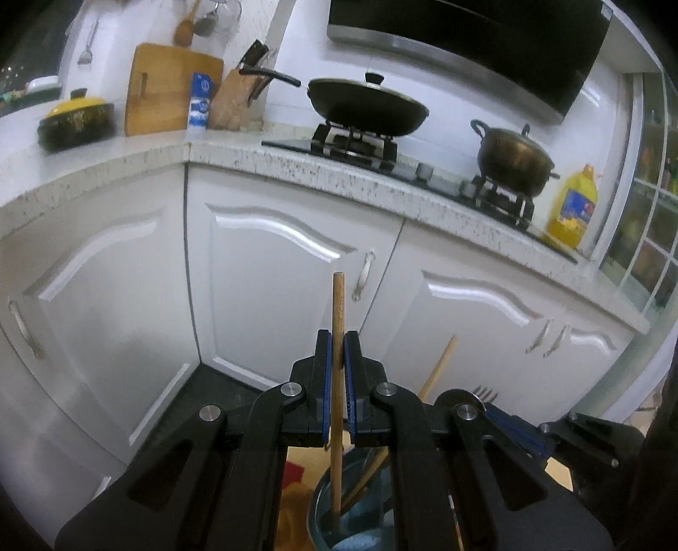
Measured from the camera, the farther of the wok @ (366,105) and the fork @ (484,392) is the fork.
Between the speckled counter @ (296,165) and the cutting board @ (170,88), the one lying at greater depth is the cutting board.
The depth of the pot @ (513,162) is 503 mm.
Point (500,271) appears at a camera distance of 423 mm.
The speckled counter @ (296,165) and the wok @ (366,105) sit about 260 mm from each other.
Between point (362,363) and point (333,154), the more distant from the lens is point (333,154).
